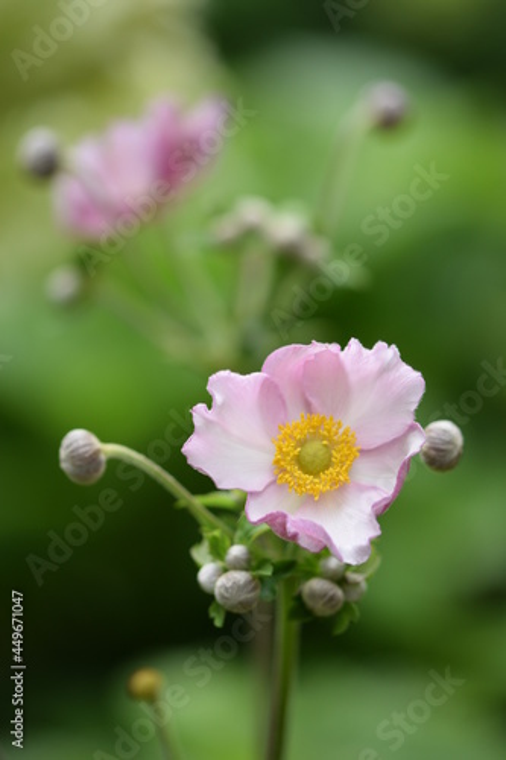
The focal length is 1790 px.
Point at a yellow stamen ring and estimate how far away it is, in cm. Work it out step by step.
Position in the image: (315, 455)
Edges: (275, 473), (354, 433)
Apparent size = sqrt((354 - 275)**2 + (473 - 433)**2) = 89 px
True size ~ 2.2 cm
Depth = focal length * true size / apparent size = 1790 * 2.2 / 89 = 44.2 cm
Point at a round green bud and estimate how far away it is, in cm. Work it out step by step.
Position in the image: (81, 456)
Edges: (73, 430), (90, 484)
Apparent size = sqrt((90 - 73)**2 + (484 - 430)**2) = 57 px
True size ~ 1.4 cm
Depth = focal length * true size / apparent size = 1790 * 1.4 / 57 = 44.0 cm
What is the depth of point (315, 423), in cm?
44.8
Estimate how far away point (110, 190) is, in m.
0.648
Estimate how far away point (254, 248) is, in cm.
60.9
